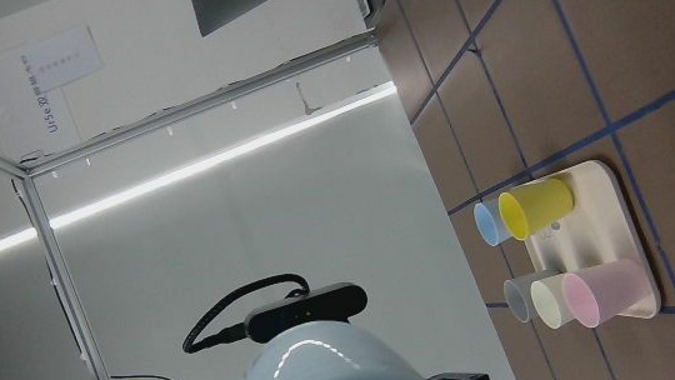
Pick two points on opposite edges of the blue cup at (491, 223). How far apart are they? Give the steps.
Physical size ≈ 7.3 cm
Edges: (483, 202), (499, 243)
Size in the image = √((499 - 483)² + (243 - 202)²) = 44 px
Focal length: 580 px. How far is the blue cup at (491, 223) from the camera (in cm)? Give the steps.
Distance = focal length × physical size / size in the image = 580 × 7.3 / 44 = 96.2 cm
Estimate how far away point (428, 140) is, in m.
1.337
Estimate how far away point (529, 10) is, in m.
0.768
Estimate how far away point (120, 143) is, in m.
1.449
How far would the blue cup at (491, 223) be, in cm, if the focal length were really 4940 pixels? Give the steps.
Distance = focal length × physical size / size in the image = 4940 × 7.3 / 44 = 819.6 cm
